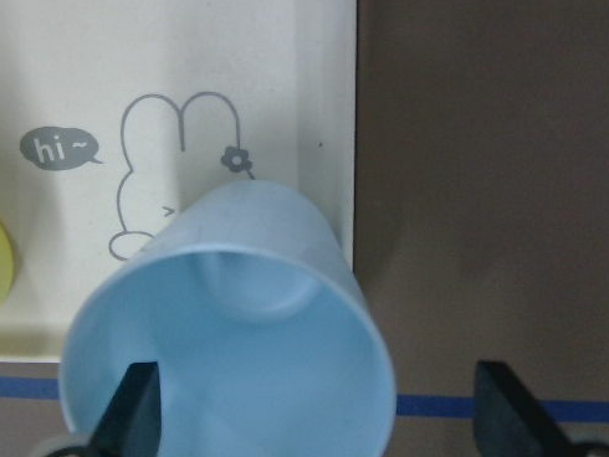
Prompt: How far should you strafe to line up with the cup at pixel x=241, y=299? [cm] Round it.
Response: 3 to the left

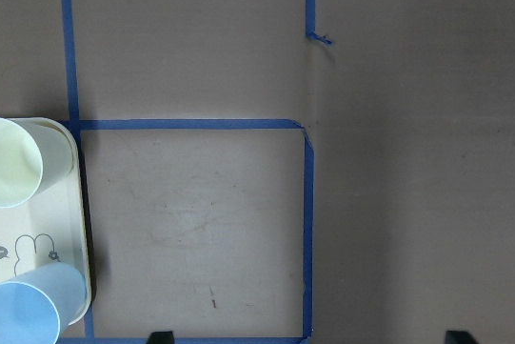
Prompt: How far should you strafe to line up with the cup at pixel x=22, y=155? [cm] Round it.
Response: 28 to the left

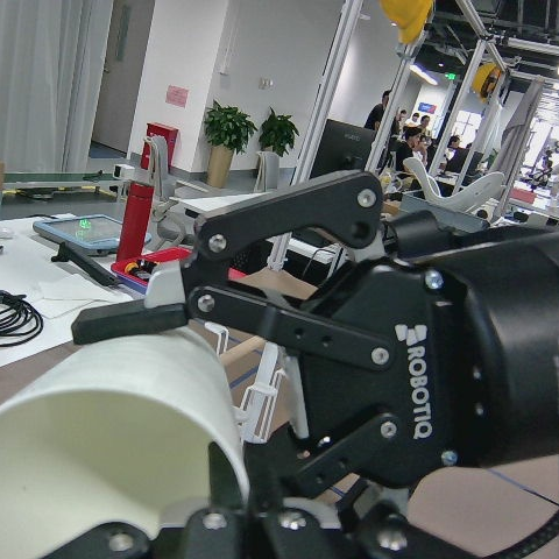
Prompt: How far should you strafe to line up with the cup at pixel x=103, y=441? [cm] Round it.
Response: 5 to the left

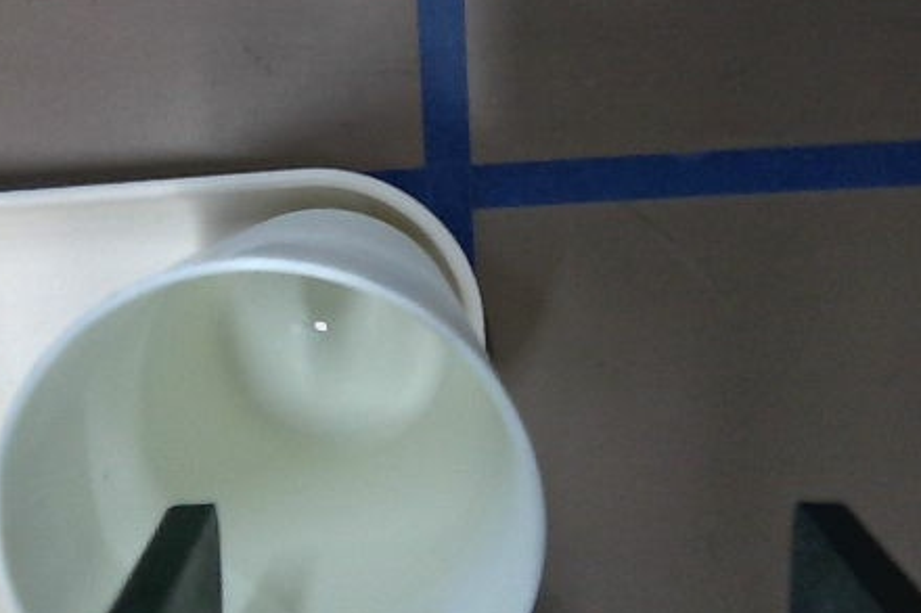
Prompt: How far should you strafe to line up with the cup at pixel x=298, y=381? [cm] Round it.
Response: 4 to the left

